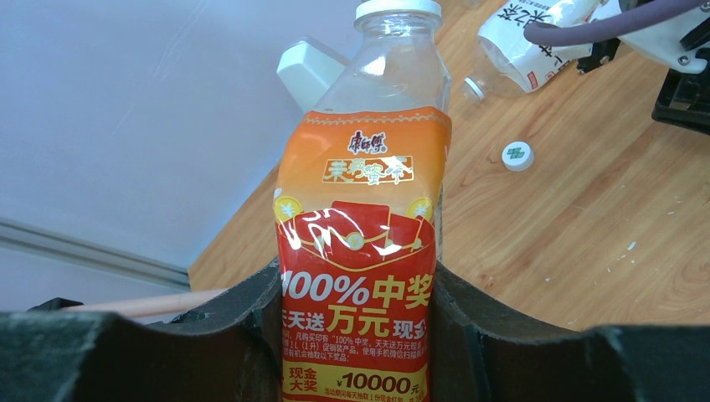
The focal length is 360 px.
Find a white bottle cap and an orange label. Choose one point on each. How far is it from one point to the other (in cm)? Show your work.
White bottle cap: at (518, 155), depth ≈ 37.2 cm
Orange label: at (361, 173), depth ≈ 9.6 cm
Offset in the image plane ≈ 16.8 cm
Depth offset = 37.2 - 9.6 = 27.6 cm
Straight-line distance = √(offset in the image plane² + depth offset²) = √(16.8² + 27.6²) = 32.3 cm
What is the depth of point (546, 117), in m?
0.38
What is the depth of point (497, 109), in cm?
42.4
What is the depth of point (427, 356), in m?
0.10
